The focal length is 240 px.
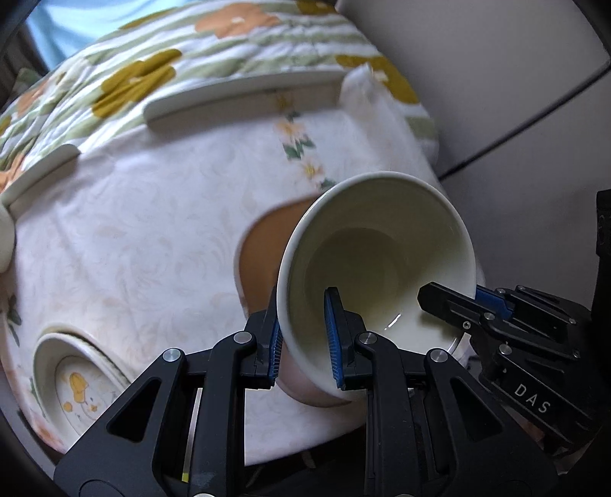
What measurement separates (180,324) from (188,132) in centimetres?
20.9

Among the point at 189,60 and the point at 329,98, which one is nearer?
the point at 329,98

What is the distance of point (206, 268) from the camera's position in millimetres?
208

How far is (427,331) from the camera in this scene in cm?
12.8

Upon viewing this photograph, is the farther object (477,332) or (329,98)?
(329,98)

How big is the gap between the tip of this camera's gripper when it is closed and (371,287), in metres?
0.054

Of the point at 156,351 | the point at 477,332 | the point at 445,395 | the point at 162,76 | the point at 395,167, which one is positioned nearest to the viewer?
the point at 445,395

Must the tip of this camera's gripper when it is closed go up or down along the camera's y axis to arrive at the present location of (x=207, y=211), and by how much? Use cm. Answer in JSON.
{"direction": "up", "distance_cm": 5.9}

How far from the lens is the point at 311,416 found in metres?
0.191

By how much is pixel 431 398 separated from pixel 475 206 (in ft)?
2.341

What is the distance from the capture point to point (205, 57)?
1.636 ft

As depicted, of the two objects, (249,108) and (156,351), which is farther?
(249,108)

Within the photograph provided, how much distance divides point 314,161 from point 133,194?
20.7 cm

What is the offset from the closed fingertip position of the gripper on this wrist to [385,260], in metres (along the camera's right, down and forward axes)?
(0.056, -0.018, 0.027)

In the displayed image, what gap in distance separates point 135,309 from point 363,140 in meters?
0.321

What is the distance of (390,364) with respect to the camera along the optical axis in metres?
0.064

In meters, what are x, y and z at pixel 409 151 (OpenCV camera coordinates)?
(0.113, -0.092, 0.225)

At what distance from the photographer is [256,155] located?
241mm

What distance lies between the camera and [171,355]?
2.53 inches

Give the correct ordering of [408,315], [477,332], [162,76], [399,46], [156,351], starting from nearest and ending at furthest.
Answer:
[477,332] < [408,315] < [156,351] < [162,76] < [399,46]

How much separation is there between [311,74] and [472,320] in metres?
0.310

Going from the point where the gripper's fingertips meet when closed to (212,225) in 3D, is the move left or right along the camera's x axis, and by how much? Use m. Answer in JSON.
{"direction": "left", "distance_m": 0.090}

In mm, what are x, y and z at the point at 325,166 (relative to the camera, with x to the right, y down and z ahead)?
(22, -78, 258)

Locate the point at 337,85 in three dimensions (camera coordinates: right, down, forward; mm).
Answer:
(44, -206, 274)

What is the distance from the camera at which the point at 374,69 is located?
2.006ft

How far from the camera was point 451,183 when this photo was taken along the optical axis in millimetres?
638

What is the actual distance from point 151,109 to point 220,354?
27.6cm
